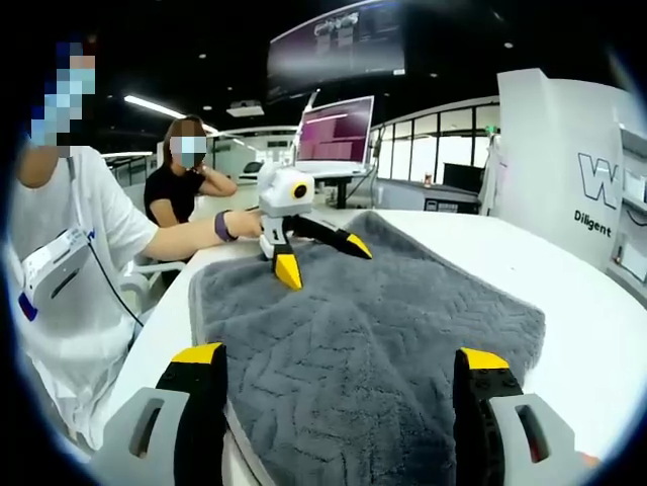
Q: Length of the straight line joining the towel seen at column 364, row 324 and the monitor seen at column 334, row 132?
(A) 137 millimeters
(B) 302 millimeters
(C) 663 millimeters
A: C
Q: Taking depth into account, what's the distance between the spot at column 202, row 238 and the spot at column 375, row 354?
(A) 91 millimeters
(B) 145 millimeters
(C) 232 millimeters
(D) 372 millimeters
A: D
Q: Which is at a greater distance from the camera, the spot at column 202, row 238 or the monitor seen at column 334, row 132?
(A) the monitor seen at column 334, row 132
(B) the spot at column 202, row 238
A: A
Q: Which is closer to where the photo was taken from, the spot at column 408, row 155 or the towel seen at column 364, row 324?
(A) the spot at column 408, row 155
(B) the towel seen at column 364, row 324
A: B
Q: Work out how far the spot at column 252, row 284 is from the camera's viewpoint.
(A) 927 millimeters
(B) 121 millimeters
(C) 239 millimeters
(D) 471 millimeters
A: C
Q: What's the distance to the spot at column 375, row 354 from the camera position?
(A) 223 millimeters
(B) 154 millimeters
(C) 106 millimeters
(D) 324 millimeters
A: B
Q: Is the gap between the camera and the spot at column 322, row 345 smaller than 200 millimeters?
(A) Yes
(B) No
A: A
